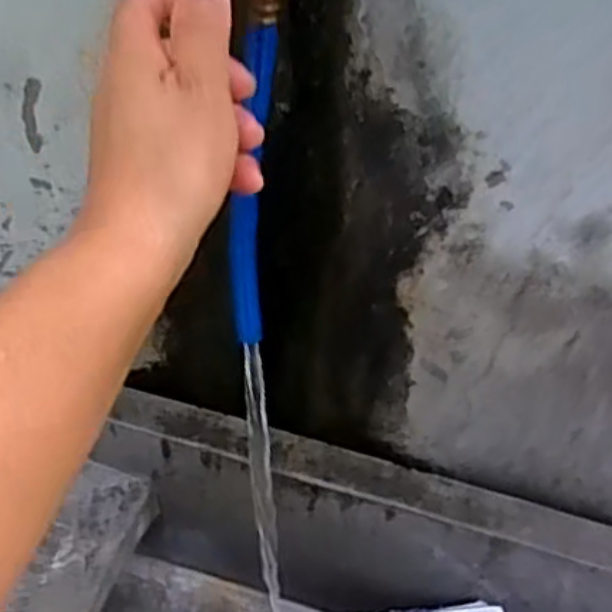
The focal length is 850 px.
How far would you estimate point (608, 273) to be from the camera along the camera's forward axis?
0.503 meters

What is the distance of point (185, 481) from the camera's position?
0.680 metres

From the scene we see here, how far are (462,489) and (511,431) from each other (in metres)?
0.062

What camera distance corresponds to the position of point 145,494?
0.688m

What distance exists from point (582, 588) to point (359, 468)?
0.186 metres

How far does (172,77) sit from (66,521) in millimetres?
448

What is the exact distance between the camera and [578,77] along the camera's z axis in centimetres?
42.7

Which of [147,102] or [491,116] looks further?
[491,116]

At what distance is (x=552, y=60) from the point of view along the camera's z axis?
424 millimetres

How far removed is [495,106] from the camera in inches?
17.70

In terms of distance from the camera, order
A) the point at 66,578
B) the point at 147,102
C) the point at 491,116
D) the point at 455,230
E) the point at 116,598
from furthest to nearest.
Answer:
the point at 116,598
the point at 66,578
the point at 455,230
the point at 491,116
the point at 147,102

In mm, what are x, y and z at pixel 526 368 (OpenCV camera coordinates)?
(147, 41, 569)

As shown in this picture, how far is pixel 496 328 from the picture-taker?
21.83 inches

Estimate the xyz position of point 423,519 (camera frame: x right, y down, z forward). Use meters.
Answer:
(0.089, 0.161, 0.642)

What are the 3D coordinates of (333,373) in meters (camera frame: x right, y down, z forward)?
(0.021, 0.050, 0.626)

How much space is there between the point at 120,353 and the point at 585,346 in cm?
34.9

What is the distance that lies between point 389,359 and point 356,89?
0.211m

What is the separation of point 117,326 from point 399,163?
0.814ft

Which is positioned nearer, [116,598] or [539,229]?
[539,229]

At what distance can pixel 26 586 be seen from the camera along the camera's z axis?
60.8 cm

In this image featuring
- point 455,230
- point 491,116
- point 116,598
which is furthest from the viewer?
point 116,598

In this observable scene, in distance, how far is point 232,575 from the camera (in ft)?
2.558

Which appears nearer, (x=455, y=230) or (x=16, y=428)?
(x=16, y=428)
